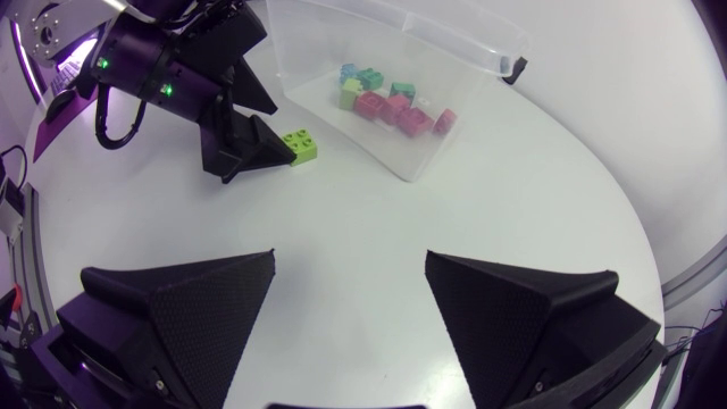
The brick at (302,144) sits 11 inches from the camera.
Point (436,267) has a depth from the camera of 4 inches.
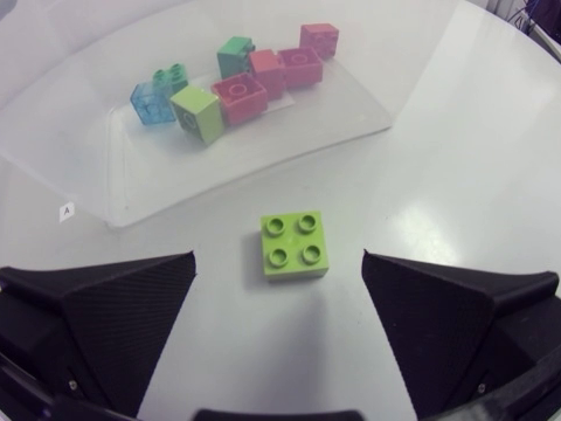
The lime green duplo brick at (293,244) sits 5 inches from the camera.
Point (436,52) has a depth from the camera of 10 inches.
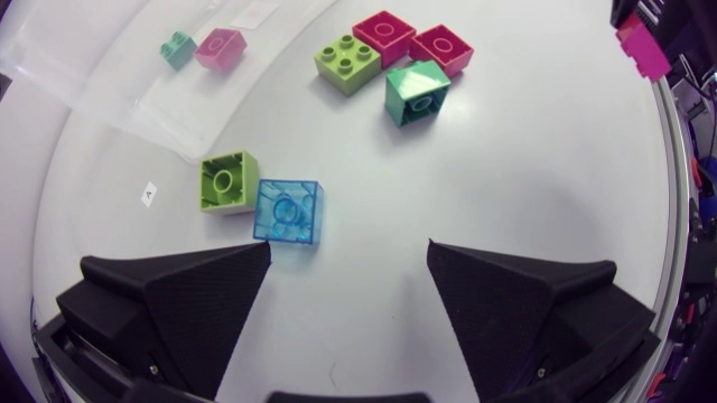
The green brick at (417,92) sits 5 inches from the camera.
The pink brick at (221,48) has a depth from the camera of 6 inches.
